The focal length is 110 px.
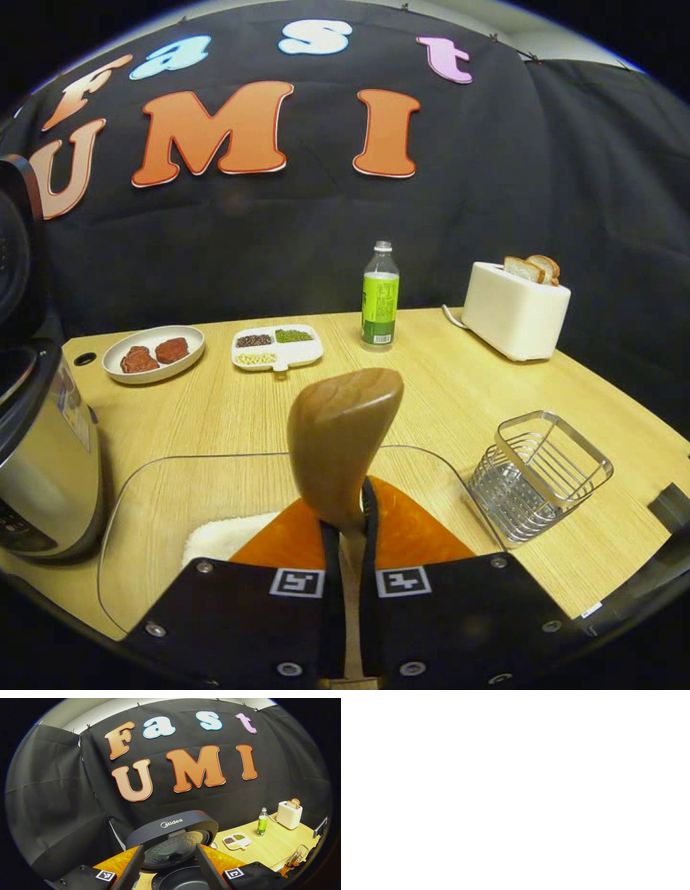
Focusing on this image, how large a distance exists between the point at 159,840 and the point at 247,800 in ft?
2.619

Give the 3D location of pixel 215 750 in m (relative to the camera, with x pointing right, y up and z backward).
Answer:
(0.300, 0.334, -0.627)

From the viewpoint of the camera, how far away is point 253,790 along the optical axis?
653 mm

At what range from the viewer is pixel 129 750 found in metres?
0.725

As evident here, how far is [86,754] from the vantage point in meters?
0.752

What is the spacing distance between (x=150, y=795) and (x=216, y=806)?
470 millimetres

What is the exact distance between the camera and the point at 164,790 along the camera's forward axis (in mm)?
731

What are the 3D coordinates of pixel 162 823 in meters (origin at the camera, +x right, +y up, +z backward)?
(-0.013, -0.057, -0.181)

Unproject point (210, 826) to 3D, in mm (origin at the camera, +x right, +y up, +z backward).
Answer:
(81, -72, -198)

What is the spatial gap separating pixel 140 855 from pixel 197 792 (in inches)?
24.92

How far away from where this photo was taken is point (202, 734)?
0.626 meters

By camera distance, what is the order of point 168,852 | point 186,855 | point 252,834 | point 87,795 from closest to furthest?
point 168,852, point 186,855, point 252,834, point 87,795

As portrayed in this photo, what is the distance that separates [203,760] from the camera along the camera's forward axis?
652 millimetres

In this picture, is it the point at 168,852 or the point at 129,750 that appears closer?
the point at 168,852

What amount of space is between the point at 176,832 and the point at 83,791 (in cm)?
86.9

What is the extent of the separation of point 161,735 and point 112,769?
0.485m

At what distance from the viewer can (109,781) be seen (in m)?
0.833

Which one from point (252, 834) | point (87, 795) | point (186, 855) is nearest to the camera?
point (186, 855)

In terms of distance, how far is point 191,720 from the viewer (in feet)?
2.019

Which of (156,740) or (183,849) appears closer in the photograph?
(183,849)

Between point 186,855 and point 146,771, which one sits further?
point 146,771

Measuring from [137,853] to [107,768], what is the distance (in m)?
0.896

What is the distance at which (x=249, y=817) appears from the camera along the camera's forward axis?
2.293ft
